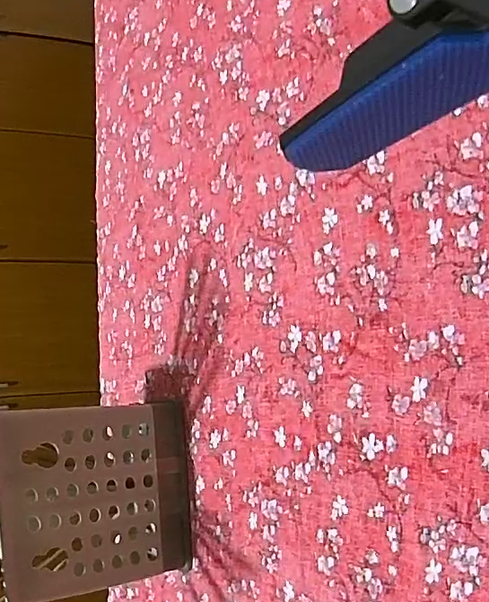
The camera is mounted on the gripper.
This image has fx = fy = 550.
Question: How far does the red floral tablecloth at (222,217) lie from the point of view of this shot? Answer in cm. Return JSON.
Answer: {"answer_cm": 36.5}

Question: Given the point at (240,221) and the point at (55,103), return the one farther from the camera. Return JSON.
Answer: {"answer": "point at (55,103)"}

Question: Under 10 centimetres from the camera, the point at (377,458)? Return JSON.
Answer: {"answer": false}

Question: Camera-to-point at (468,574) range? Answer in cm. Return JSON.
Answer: {"answer_cm": 20.4}

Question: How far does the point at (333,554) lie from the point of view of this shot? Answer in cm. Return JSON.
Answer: {"answer_cm": 26.8}

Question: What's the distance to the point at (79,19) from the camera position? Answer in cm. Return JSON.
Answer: {"answer_cm": 173.1}

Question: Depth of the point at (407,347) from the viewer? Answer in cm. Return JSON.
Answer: {"answer_cm": 24.5}

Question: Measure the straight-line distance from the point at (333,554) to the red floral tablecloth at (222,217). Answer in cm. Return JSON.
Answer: {"answer_cm": 21.9}

